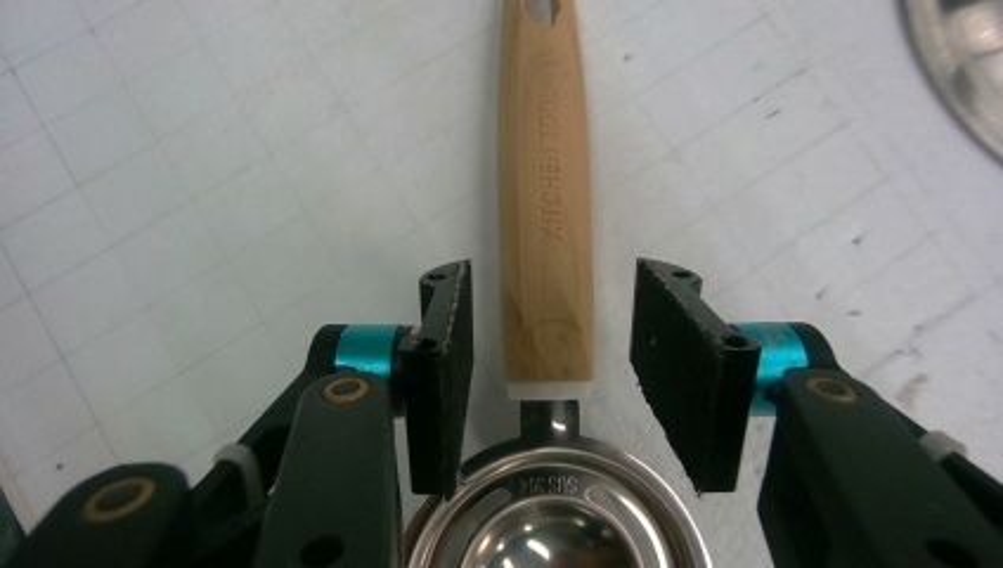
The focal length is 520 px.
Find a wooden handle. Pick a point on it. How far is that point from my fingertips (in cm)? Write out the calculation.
Where the fingertips would meet: pixel (541, 313), depth ≈ 11.2 cm
Wooden handle: pixel (545, 199), depth ≈ 12.1 cm
Ahead = object depth − fingertip depth = 12.1 − 11.2 = 0.9 cm
Right of the fingertips ≈ 0.2 cm
Down from the fingertips ≈ -2.6 cm
Distance = √(ahead² + right² + down²) = √(0.9² + 0.2² + (-2.6)²) = 2.8 cm
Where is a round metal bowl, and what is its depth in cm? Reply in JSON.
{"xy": [956, 27], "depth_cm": 14.9}
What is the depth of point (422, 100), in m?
0.14
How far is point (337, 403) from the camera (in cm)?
6.2
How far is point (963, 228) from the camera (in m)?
0.14
